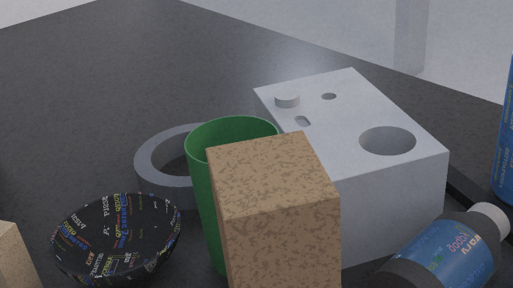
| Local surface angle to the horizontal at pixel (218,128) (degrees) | 89 |
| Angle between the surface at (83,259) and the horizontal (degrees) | 46 |
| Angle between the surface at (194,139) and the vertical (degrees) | 1 |
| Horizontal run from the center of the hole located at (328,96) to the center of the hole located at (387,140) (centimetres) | 8.0 |
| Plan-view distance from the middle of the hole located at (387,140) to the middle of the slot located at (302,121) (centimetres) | 6.7 |
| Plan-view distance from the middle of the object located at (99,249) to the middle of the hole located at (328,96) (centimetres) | 18.9 |
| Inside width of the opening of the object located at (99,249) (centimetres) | 8.8 |
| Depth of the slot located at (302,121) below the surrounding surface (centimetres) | 0.4 |
